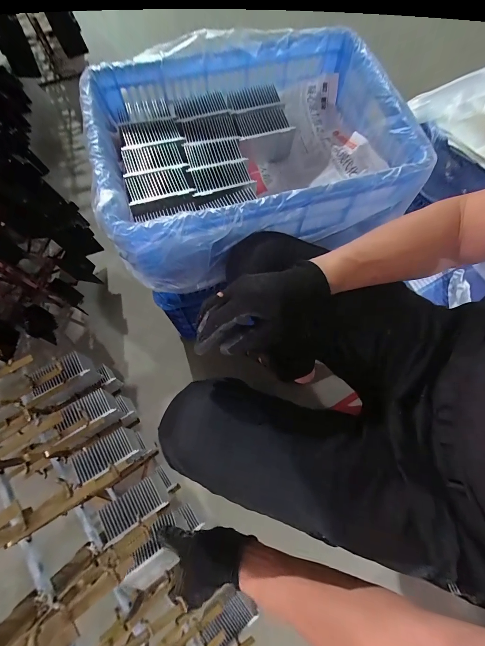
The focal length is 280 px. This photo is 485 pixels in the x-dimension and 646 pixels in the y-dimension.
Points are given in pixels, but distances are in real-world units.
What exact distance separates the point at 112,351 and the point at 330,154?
77.2 centimetres

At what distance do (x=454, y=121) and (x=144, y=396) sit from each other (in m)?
1.175

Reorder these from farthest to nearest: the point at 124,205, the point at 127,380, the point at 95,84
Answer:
the point at 127,380, the point at 95,84, the point at 124,205

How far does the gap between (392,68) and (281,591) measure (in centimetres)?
81.5

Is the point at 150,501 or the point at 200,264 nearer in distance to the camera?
the point at 200,264

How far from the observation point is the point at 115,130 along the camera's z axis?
0.481m

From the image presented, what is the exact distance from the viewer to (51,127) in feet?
3.605

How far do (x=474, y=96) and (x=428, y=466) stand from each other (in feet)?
2.921

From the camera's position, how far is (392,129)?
1.440 feet

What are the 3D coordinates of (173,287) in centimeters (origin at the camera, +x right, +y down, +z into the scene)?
(-11.8, -6.2, 48.1)

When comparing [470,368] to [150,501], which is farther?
[150,501]

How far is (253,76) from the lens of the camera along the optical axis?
49.5 cm

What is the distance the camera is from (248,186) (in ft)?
1.482

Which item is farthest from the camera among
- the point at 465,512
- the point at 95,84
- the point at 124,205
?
the point at 95,84

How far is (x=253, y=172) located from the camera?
22.11 inches

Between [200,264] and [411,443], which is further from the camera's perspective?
[200,264]

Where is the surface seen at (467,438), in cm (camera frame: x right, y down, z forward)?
(25.1, 12.9, 31.1)

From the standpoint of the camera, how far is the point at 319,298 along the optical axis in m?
0.382

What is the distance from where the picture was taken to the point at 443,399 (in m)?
0.333

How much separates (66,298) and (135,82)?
19.85 inches

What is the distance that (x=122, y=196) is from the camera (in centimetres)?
41.1

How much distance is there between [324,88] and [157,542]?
2.879 ft

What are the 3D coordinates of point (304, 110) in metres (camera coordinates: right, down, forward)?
(0.126, -0.432, 0.569)
